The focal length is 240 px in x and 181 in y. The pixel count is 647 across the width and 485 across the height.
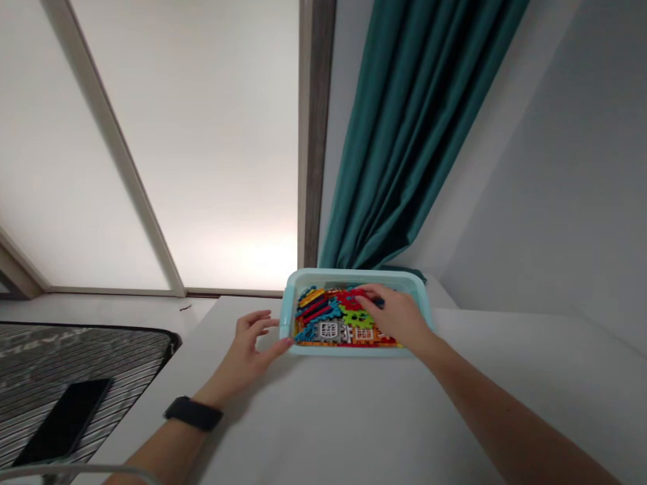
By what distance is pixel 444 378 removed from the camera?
0.27 metres

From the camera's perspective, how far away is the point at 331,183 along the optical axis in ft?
3.30

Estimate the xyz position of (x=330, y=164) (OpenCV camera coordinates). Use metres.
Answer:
(0.028, -0.393, 0.966)

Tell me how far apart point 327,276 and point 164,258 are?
132.6cm

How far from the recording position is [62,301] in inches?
62.33

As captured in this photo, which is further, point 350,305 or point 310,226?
point 310,226

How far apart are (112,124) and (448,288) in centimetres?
167.3

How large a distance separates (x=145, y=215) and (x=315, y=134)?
948 millimetres

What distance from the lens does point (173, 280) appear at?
1.52 meters

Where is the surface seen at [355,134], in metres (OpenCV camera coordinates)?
(0.097, -0.434, 0.772)

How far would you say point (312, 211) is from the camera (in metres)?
1.07

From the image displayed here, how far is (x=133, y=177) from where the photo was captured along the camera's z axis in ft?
3.53

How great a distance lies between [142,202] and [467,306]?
1.66 m

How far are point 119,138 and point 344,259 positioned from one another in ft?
3.45

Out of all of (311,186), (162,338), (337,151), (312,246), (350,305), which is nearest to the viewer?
(350,305)

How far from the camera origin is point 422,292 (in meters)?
0.41

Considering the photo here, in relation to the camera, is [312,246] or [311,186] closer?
[311,186]

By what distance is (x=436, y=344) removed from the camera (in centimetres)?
28.9

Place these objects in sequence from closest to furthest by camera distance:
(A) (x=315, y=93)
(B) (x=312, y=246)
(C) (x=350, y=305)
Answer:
1. (C) (x=350, y=305)
2. (A) (x=315, y=93)
3. (B) (x=312, y=246)

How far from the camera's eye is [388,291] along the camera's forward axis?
34.8 centimetres

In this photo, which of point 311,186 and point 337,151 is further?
point 311,186

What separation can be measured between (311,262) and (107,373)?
870mm

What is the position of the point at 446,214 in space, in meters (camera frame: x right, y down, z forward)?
(0.568, -0.169, 1.122)
